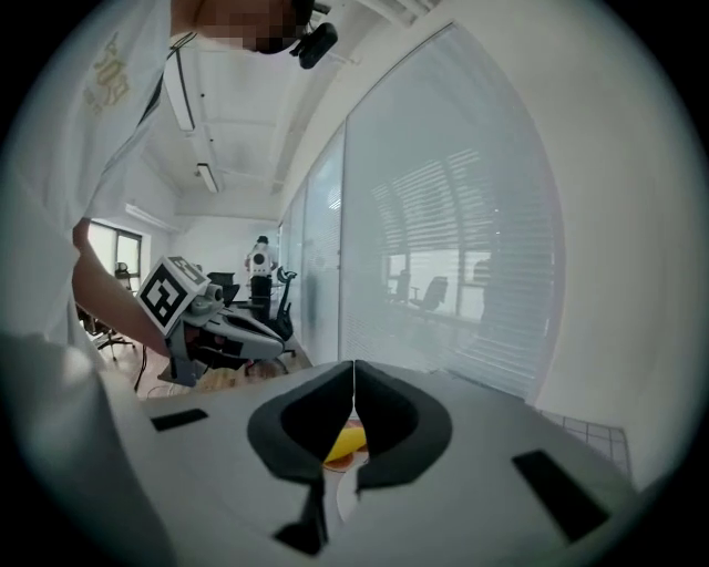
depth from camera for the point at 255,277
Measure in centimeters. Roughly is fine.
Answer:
196 cm
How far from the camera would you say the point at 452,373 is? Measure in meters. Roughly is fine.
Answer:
0.47 m
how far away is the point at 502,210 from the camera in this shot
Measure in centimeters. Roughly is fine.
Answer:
34 cm
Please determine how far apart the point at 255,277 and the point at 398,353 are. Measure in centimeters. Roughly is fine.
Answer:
197 cm
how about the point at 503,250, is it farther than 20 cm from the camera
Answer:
yes
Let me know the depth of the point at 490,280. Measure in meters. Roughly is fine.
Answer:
0.38 m
